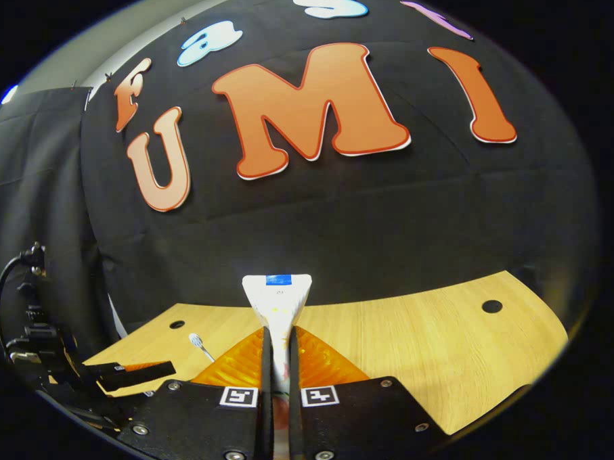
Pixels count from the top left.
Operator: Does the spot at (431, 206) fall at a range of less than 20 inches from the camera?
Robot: yes
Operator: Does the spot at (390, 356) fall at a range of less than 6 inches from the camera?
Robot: no
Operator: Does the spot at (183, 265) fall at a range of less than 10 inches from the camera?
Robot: no
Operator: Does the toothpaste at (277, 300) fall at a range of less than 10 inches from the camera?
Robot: yes
